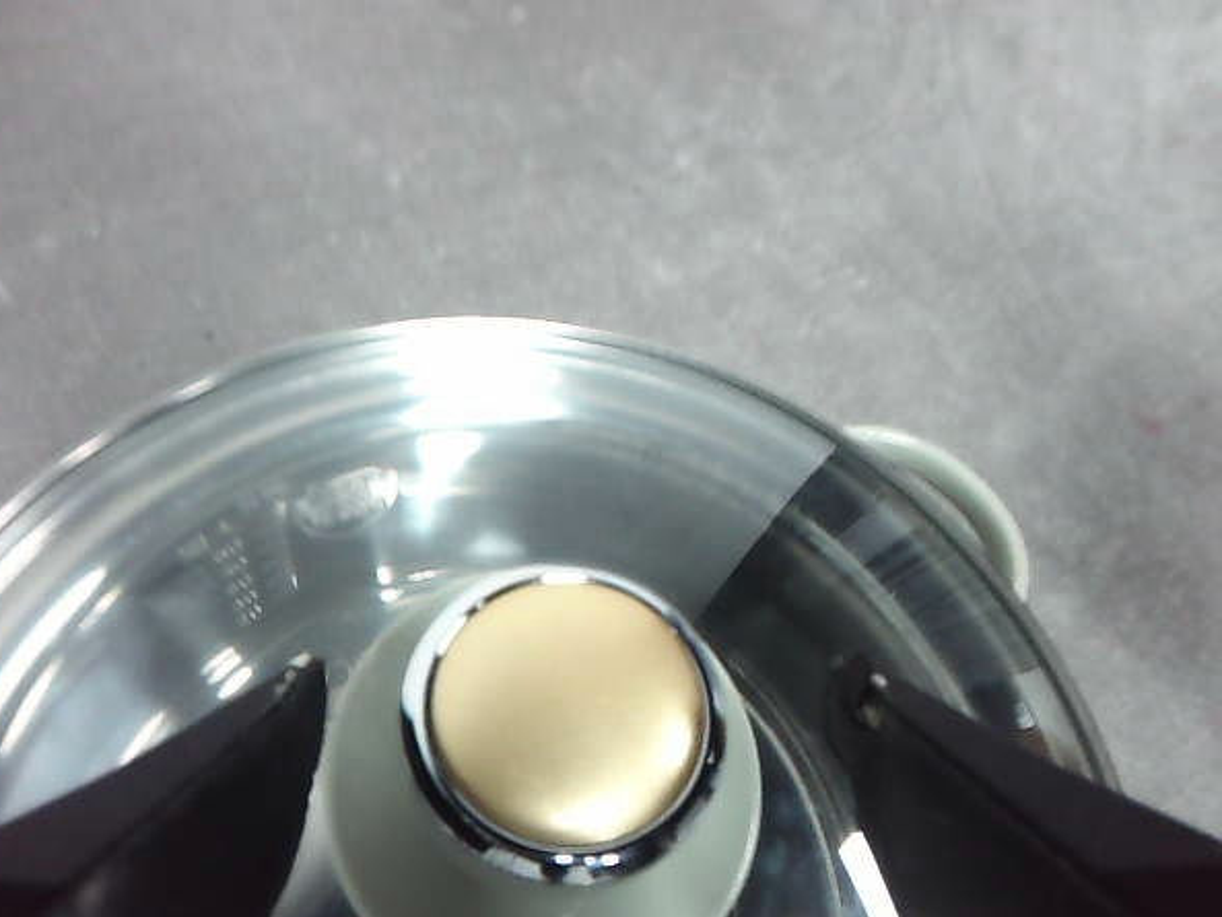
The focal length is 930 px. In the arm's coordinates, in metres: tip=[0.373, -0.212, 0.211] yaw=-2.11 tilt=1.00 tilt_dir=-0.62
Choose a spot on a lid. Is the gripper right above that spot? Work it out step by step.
Lid: pixel (289, 510)
Spot straight below the gripper: (577, 685)
Error right in the picture ≈ -0.061 m
Error up in the picture ≈ 0.074 m
Picture right, in the arm's axes = (cos(yaw), sin(yaw)) = (cos(-2.11), sin(-2.11)) = (-0.513, -0.858)
Picture up, in the arm's axes = (-sin(yaw), cos(yaw)) = (0.858, -0.513)
Move = error right × picture right + error up × picture up = -0.061 × (-0.513, -0.858) + 0.074 × (0.858, -0.513) = (0.095, 0.014) m
New position = tip + move = (0.373, -0.212) + (0.095, 0.014) = (0.468, -0.198) m
Distance to move = √(0.095² + 0.014²) = 0.096 m
Lined up (within 0.02 m)? 0.096 ≥ 0.02, so no
